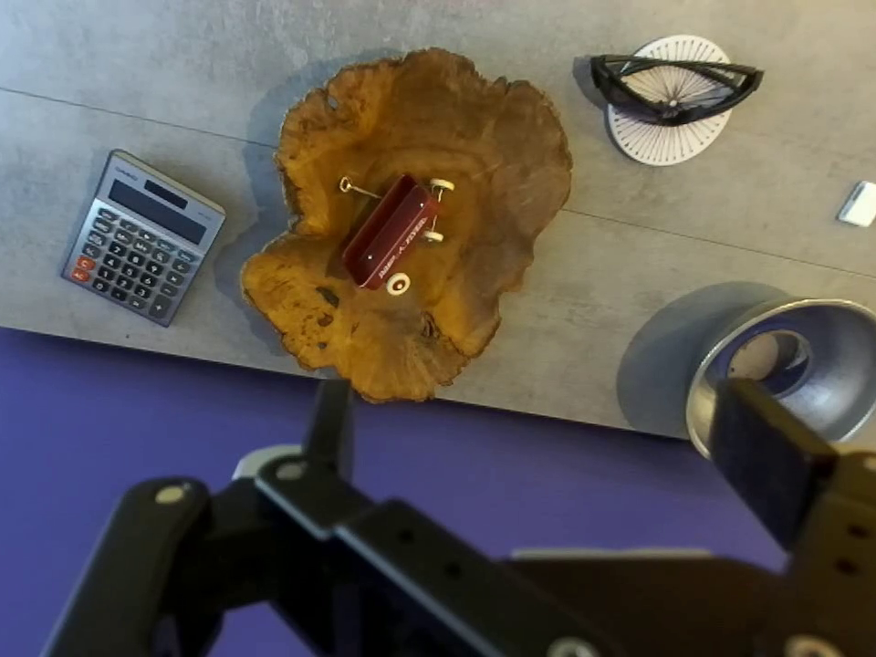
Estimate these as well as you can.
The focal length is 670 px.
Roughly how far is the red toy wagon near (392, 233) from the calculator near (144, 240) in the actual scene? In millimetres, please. 221 mm
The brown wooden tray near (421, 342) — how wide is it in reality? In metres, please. 0.234 m
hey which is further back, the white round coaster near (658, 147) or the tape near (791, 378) the tape
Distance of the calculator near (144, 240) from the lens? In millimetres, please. 585 mm
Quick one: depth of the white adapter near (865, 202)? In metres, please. 0.608 m
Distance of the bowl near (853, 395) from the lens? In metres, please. 0.659 m
